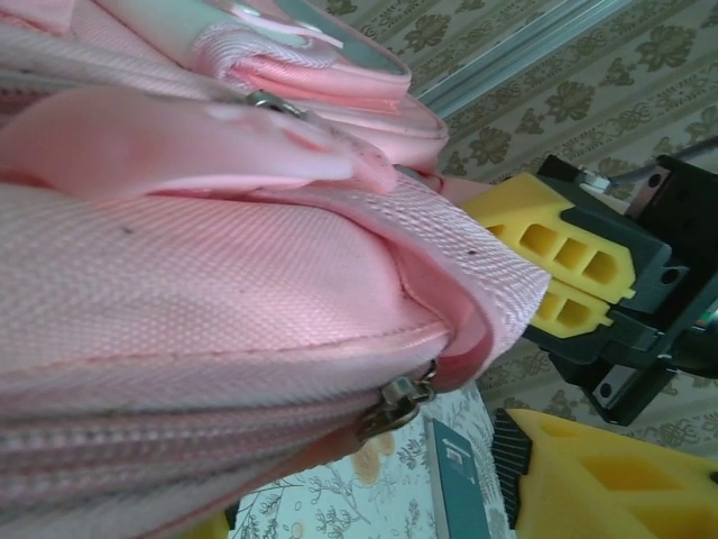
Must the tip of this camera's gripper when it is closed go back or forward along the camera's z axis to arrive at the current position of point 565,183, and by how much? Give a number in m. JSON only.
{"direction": "forward", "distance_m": 0.079}

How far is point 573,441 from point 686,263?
11.7 centimetres

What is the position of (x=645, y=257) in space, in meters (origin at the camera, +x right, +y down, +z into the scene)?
(0.093, -0.004, 0.142)

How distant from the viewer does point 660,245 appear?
0.140 m

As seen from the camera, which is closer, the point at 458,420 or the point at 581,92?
the point at 458,420

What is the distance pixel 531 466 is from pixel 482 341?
0.088 feet

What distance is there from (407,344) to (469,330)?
0.015 metres

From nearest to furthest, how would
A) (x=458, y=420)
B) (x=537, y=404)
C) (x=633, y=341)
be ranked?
(x=633, y=341) → (x=458, y=420) → (x=537, y=404)

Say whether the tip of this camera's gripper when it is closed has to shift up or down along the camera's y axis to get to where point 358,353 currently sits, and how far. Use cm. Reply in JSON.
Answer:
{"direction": "up", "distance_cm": 1.9}

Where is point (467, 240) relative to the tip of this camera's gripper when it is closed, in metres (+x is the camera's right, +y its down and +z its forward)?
(0.025, -0.042, 0.017)

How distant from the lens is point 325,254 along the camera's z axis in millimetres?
87

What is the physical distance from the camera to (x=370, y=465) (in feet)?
1.164

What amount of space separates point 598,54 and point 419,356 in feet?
2.428

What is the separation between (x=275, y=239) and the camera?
8.0cm

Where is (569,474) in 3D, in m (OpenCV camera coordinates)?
(0.030, 0.030, 0.063)

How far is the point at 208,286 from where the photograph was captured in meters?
0.067

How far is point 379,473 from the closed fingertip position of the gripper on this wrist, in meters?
0.297

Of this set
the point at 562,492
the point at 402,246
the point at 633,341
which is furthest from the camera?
the point at 633,341

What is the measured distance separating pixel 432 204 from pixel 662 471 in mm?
75

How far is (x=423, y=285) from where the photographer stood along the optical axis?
0.322 feet

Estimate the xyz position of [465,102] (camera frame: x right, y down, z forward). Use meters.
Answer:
(0.174, -0.285, 0.742)

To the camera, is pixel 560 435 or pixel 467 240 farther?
pixel 467 240

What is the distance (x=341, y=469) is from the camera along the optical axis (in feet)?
1.055

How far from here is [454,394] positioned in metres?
0.567

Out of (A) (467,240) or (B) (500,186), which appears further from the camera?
(B) (500,186)

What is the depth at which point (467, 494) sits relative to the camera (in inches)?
17.62

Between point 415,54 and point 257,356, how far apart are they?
68.1 cm
